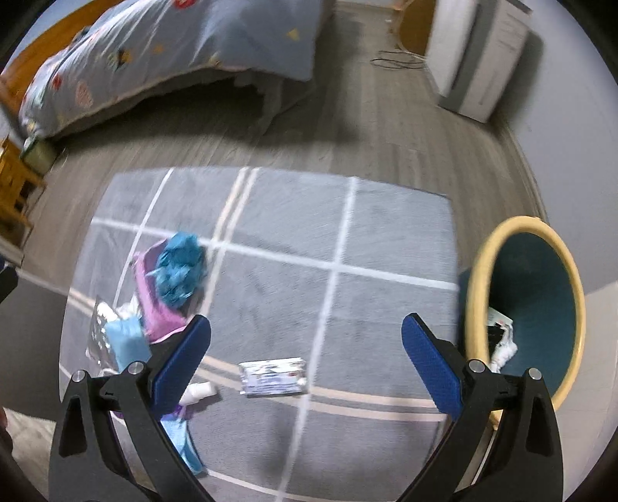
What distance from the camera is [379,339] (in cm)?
19.7

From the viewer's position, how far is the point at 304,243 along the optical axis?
0.236 m

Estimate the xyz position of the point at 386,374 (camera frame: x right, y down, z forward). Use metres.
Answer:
(0.072, 0.109, 0.184)

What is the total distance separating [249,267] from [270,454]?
0.618 feet

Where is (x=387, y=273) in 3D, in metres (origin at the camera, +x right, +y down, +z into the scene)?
(0.078, 0.019, 0.219)

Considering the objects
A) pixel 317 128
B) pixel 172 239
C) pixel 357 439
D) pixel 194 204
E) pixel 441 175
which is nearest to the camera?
pixel 357 439

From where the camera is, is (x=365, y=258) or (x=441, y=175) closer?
(x=365, y=258)

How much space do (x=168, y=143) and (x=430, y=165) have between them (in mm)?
818

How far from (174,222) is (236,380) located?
0.192 metres

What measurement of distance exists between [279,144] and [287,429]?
0.624 m

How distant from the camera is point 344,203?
9.79 inches

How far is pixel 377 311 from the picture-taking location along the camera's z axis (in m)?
0.207

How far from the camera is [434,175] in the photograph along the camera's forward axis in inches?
21.48

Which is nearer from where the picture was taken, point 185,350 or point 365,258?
point 185,350

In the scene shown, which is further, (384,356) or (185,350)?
(384,356)

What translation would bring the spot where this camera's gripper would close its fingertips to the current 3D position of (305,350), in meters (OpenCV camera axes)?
(-0.002, 0.051, 0.070)

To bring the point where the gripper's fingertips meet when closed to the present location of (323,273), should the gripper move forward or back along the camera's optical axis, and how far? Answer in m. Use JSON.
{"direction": "forward", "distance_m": 0.094}

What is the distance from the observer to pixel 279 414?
0.582 ft

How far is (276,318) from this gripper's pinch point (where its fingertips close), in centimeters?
9.0

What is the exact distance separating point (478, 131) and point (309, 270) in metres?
0.898

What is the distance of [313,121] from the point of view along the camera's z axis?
24.75 inches

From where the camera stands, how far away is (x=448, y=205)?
24.3 centimetres

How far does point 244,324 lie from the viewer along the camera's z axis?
21.0cm

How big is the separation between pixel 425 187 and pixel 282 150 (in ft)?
1.267

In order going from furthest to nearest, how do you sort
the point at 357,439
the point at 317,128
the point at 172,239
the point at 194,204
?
the point at 317,128 > the point at 194,204 > the point at 172,239 > the point at 357,439

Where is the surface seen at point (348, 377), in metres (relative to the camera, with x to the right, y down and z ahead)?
(0.038, 0.110, 0.187)

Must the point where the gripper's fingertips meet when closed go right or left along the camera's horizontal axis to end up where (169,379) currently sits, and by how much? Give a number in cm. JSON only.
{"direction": "left", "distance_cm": 5.0}
